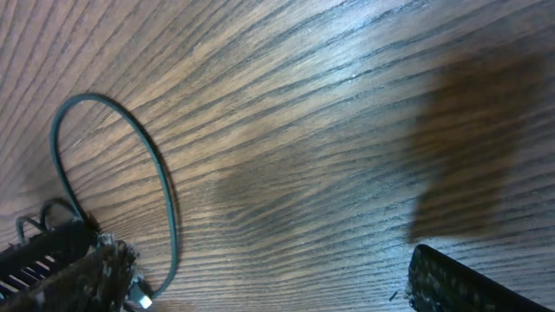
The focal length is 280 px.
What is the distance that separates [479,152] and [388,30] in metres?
0.05

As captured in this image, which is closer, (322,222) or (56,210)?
(322,222)

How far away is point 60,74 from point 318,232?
0.546ft

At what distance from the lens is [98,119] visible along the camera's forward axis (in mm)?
158

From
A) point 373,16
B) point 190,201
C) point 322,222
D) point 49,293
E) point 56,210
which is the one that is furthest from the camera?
point 56,210

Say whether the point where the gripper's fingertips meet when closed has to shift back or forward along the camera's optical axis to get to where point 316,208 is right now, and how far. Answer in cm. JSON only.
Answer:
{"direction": "forward", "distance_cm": 2.4}

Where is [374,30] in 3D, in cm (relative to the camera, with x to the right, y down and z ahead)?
(3.2, -3.9, 8.9)

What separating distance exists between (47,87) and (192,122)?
0.11 m

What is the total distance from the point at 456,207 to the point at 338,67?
0.207 ft

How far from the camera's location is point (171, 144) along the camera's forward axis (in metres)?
0.14

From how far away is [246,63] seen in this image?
0.11m

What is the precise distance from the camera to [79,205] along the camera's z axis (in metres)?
0.20

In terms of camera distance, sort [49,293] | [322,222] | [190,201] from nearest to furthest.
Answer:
[49,293] < [322,222] < [190,201]

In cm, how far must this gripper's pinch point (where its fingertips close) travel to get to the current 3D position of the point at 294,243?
3.7

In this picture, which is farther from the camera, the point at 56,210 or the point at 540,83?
the point at 56,210

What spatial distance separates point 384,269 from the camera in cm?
11.5

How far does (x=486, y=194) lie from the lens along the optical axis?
91 millimetres

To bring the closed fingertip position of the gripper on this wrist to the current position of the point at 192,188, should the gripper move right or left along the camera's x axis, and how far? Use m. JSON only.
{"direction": "left", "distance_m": 0.043}

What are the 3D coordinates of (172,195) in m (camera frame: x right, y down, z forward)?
(-0.056, 0.022, 0.154)

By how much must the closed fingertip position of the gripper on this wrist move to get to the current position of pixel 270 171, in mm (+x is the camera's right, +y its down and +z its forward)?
(-2, -28, 27)

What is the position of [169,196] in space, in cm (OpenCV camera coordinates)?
(-5.8, 2.3, 15.4)

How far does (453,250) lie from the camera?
0.10 meters

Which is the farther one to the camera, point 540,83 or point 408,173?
point 408,173

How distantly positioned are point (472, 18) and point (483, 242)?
0.238 ft

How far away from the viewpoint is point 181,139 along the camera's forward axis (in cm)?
13.7

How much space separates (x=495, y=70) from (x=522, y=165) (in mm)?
30

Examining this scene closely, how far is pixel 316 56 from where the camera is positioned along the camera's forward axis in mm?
99
